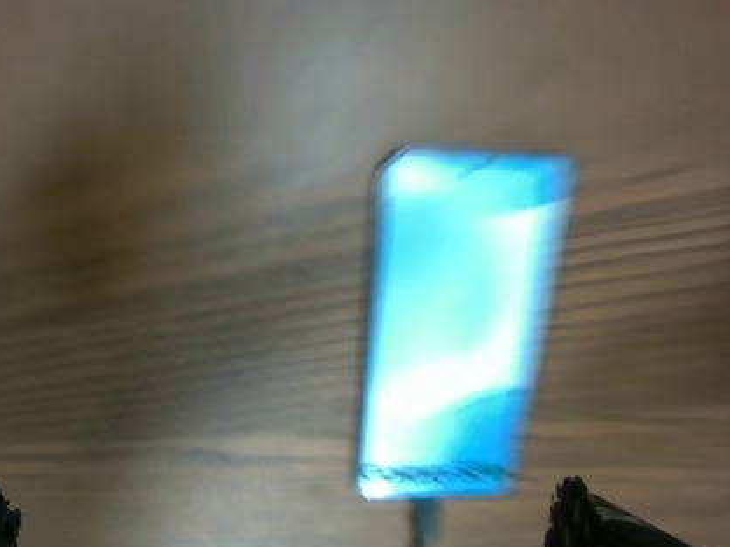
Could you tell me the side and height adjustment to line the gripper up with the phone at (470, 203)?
In the plane at right angles to the fingers, the tool must move to align with the phone at (470, 203) by 72 millimetres right and 13 millimetres up.
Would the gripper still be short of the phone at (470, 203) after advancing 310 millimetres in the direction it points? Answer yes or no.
No.
